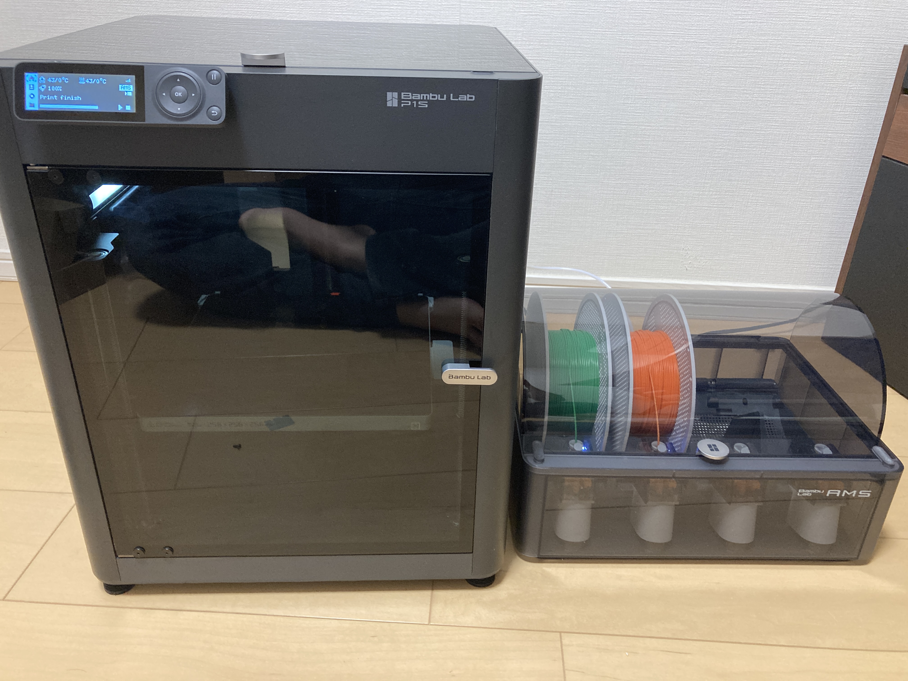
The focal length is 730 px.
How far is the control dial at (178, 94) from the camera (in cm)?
47.6
